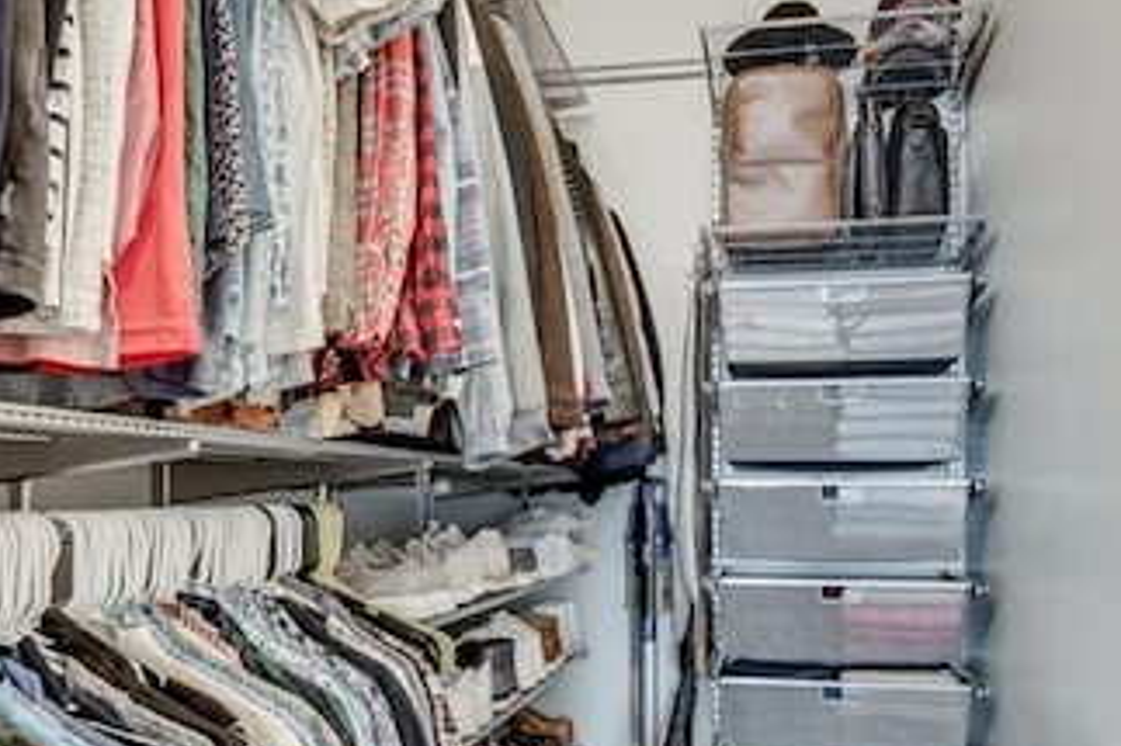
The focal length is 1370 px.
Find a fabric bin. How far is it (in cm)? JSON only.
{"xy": [845, 421], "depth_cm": 255.0}
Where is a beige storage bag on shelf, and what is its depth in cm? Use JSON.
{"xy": [782, 150], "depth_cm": 262.4}
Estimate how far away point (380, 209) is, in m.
1.64
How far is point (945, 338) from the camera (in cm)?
251.9
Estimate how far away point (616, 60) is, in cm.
310.1
